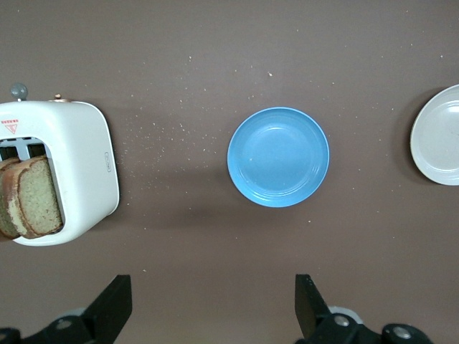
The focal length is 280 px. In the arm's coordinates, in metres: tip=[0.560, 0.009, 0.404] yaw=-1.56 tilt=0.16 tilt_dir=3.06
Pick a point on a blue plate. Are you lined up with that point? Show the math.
Blue plate: at (277, 150)
Going straight down, the gripper lands at: (229, 159)
Error right in the picture: about 0.097 m
Error up in the picture: about 0.012 m
Picture right, in the arm's axes = (cos(yaw), sin(yaw)) = (cos(-1.56), sin(-1.56)) = (0.011, -1.000)
Picture up, in the arm's axes = (-sin(yaw), cos(yaw)) = (1.000, 0.011)
Move = error right * picture right + error up * picture up = 0.097 * (0.011, -1.000) + 0.012 * (1.000, 0.011) = (0.013, -0.097) m
Target = tip + move = (0.560, 0.009) + (0.013, -0.097) = (0.573, -0.088) m
Distance to move = sqrt(0.013^2 + (-0.097)^2) = 0.098 m
Lined up (within 0.02 m)? 0.098 >= 0.02, so no
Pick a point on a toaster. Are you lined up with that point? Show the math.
Toaster: at (67, 130)
Going straight down, the gripper lands at: (229, 159)
Error right in the picture: about -0.237 m
Error up in the picture: about 0.072 m
Picture right, in the arm's axes = (cos(yaw), sin(yaw)) = (cos(-1.56), sin(-1.56)) = (0.011, -1.000)
Picture up, in the arm's axes = (-sin(yaw), cos(yaw)) = (1.000, 0.011)
Move = error right * picture right + error up * picture up = -0.237 * (0.011, -1.000) + 0.072 * (1.000, 0.011) = (0.069, 0.238) m
Target = tip + move = (0.560, 0.009) + (0.069, 0.238) = (0.629, 0.247) m
Distance to move = sqrt(0.069^2 + 0.238^2) = 0.248 m
Lined up (within 0.02 m)? 0.248 >= 0.02, so no
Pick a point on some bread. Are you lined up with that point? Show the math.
Bread: at (29, 193)
Going straight down, the gripper lands at: (229, 159)
Error right in the picture: about -0.263 m
Error up in the picture: about -0.005 m
Picture right, in the arm's axes = (cos(yaw), sin(yaw)) = (cos(-1.56), sin(-1.56)) = (0.011, -1.000)
Picture up, in the arm's axes = (-sin(yaw), cos(yaw)) = (1.000, 0.011)
Move = error right * picture right + error up * picture up = -0.263 * (0.011, -1.000) + (-0.005) * (1.000, 0.011) = (-0.008, 0.263) m
Target = tip + move = (0.560, 0.009) + (-0.008, 0.263) = (0.552, 0.272) m
Distance to move = sqrt((-0.008)^2 + 0.263^2) = 0.263 m
Lined up (within 0.02 m)? 0.263 >= 0.02, so no
